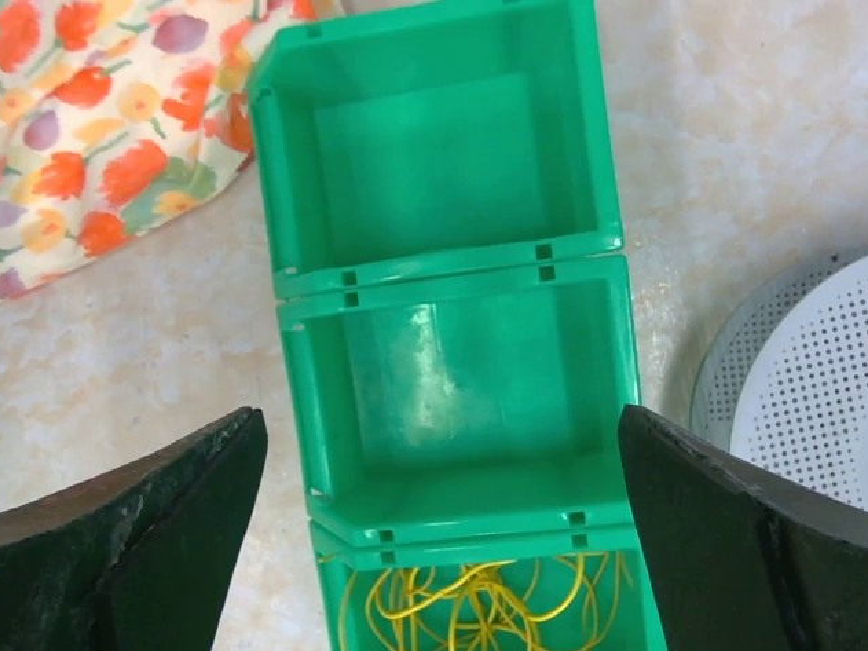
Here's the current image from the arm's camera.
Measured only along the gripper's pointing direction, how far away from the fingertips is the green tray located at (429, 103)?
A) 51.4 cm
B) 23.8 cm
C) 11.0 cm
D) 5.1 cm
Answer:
B
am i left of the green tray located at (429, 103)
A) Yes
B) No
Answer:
B
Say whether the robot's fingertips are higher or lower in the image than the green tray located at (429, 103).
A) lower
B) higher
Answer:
A
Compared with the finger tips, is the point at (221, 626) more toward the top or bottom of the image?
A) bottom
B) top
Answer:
A
